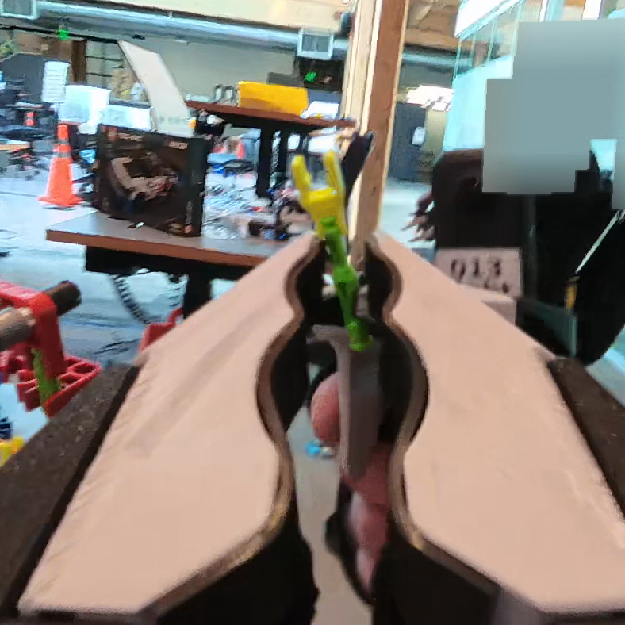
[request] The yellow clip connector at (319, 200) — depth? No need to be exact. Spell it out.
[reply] Thirteen centimetres.
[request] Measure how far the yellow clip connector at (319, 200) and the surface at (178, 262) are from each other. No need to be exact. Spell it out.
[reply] One hundred fifty-nine centimetres.
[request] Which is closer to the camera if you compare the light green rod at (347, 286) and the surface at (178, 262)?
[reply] The light green rod at (347, 286).
